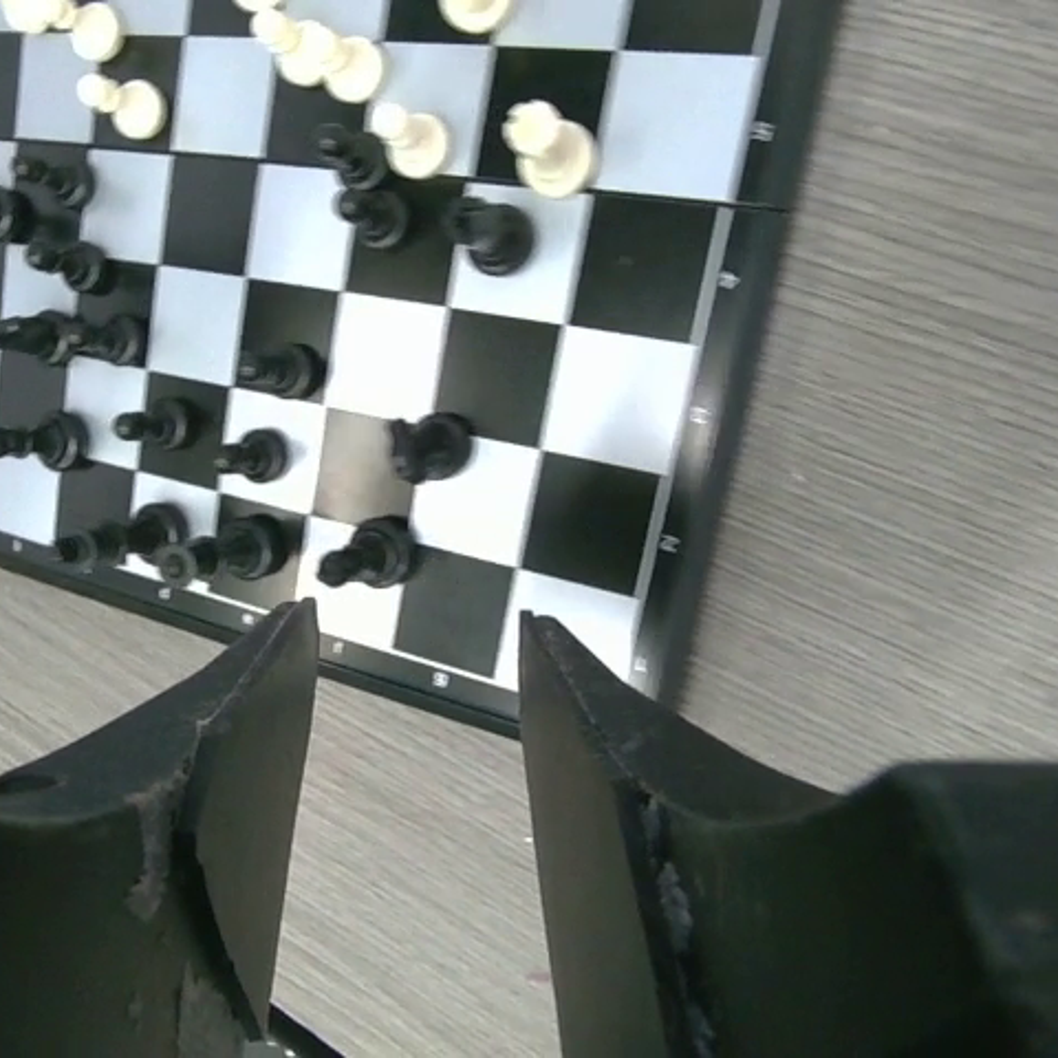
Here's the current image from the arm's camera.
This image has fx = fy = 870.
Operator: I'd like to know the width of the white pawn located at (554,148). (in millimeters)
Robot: 18mm.
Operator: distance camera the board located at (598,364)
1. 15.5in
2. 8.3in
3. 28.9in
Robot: 2.
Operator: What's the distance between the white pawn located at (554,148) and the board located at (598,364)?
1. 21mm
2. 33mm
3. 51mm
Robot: 3.
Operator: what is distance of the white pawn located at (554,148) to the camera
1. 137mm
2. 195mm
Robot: 2.
